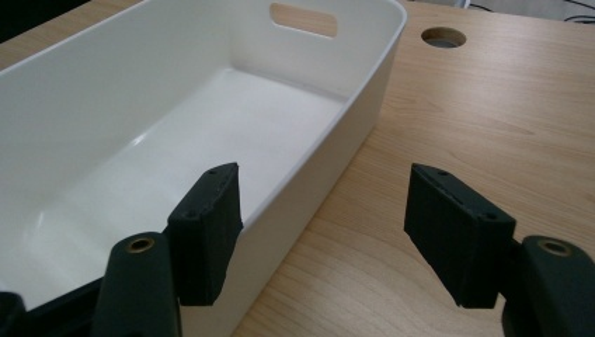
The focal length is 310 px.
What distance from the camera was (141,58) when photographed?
25.8 centimetres

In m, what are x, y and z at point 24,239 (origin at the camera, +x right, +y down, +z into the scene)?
(-0.196, 0.051, 0.218)

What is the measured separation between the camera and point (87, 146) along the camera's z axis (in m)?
0.243

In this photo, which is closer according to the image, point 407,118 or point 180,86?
point 407,118

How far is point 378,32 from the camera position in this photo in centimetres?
23.5

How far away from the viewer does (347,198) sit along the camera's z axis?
8.81 inches

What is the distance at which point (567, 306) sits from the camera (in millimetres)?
51

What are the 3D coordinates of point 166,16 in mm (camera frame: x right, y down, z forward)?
(-113, -132, 263)

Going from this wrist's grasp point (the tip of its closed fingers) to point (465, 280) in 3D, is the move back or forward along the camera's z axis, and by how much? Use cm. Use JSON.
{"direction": "back", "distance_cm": 3.9}

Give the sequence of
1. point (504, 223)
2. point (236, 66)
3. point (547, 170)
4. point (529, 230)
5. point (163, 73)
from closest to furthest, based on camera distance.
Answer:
1. point (504, 223)
2. point (529, 230)
3. point (547, 170)
4. point (163, 73)
5. point (236, 66)

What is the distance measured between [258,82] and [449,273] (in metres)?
0.279

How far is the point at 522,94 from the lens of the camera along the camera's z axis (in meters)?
0.284

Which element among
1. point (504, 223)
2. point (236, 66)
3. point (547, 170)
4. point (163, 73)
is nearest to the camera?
point (504, 223)

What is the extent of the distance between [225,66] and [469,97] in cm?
25.0

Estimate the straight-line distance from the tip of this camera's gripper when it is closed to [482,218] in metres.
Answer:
0.055

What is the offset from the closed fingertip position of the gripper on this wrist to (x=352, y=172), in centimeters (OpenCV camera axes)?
(3.5, -0.3, 12.7)

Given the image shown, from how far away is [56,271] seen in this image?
7.90 inches

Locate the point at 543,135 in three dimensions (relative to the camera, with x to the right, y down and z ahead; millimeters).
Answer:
(204, -27, 250)

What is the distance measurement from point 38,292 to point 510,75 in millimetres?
429

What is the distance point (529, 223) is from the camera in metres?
0.202

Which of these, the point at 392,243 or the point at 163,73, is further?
the point at 163,73

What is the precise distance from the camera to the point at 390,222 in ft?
0.686

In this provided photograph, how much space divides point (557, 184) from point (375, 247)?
0.145 meters

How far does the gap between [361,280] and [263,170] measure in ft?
0.363

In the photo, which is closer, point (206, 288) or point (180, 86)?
point (206, 288)

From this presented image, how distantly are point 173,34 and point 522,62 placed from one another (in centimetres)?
34.9

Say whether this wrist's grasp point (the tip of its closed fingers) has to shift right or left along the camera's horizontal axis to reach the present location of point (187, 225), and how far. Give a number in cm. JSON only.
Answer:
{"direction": "left", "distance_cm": 3.3}
